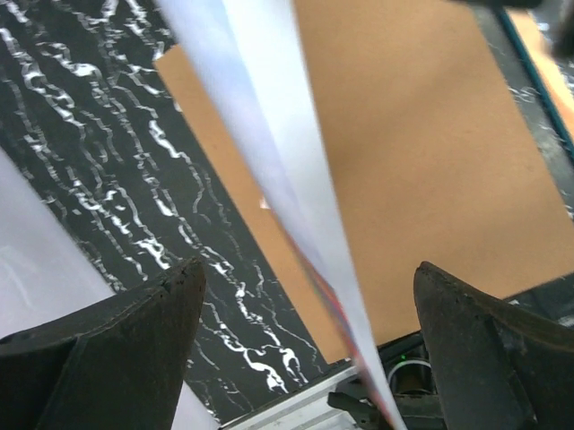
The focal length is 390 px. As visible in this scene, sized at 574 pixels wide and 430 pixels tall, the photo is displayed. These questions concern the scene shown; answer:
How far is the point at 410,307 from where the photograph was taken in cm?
42.2

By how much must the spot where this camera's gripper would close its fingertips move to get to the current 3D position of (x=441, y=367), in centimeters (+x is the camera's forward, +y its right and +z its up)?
(-3.6, 3.9, -2.7)

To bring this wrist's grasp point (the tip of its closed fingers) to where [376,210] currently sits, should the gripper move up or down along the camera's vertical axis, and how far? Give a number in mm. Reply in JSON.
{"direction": "up", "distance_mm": 24}

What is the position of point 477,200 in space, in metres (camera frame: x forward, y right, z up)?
(0.374, 0.191, 0.015)

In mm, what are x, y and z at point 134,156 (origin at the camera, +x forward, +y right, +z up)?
(483, -184, 71)

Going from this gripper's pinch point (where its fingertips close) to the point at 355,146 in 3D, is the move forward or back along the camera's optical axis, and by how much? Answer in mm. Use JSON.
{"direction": "forward", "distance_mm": 250}

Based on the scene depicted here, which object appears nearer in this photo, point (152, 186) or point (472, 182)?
point (472, 182)

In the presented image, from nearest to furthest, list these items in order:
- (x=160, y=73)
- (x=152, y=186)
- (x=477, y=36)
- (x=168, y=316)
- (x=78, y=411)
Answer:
1. (x=78, y=411)
2. (x=168, y=316)
3. (x=477, y=36)
4. (x=160, y=73)
5. (x=152, y=186)

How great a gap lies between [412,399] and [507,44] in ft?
1.097

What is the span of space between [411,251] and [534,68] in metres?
0.207

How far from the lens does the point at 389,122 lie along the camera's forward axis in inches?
15.09

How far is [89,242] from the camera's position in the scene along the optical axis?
534 millimetres

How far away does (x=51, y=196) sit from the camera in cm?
53.5

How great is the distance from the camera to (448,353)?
107 millimetres

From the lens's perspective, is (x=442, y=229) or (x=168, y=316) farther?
(x=442, y=229)

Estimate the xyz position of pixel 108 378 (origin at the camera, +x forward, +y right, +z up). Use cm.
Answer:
(8.2, -3.7, -3.4)

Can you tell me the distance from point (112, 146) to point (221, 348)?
0.954 ft

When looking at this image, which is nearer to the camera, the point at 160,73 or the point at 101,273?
the point at 160,73

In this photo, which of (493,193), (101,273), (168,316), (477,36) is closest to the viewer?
(168,316)

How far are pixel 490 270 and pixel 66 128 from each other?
525 millimetres

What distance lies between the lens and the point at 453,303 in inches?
4.10

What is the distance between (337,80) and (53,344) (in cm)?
36.9

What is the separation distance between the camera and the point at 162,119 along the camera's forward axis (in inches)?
18.10

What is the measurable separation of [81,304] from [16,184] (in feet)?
0.603

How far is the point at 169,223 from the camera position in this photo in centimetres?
49.1

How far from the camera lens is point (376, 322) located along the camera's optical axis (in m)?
0.438

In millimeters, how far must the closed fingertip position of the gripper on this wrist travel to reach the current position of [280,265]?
309
